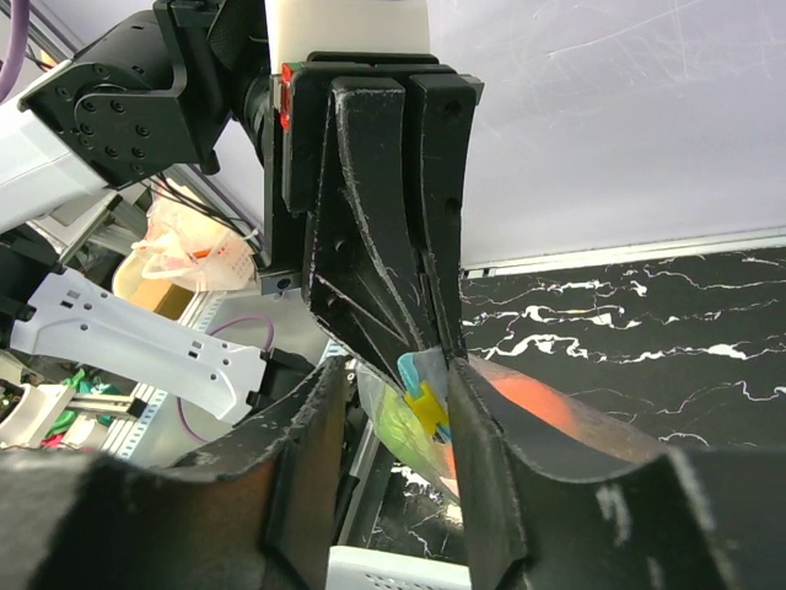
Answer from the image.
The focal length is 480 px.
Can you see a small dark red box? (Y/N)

N

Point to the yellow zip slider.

(425, 407)

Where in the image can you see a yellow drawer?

There isn't a yellow drawer in this view.

